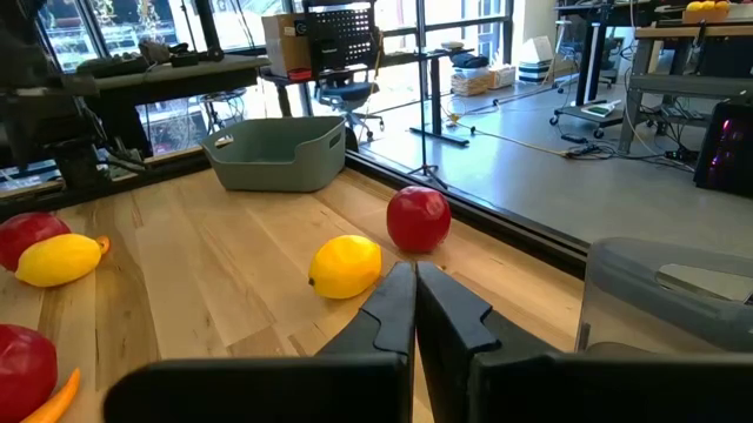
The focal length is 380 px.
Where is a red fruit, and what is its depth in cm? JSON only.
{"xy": [419, 217], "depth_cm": 36.8}
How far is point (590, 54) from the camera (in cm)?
350.9
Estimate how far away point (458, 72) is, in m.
4.64
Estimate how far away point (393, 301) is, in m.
0.08
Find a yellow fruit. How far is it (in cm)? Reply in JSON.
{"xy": [346, 264], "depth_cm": 31.7}
